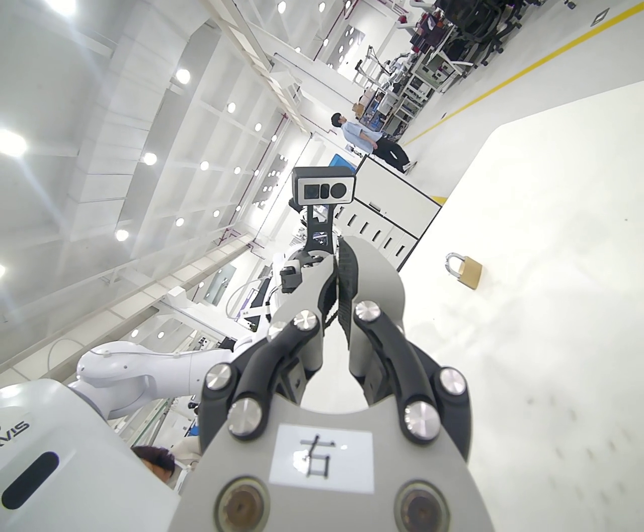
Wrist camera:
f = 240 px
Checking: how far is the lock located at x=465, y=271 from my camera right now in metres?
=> 0.38
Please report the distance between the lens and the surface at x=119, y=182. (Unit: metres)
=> 3.25
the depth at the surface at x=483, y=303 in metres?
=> 0.34
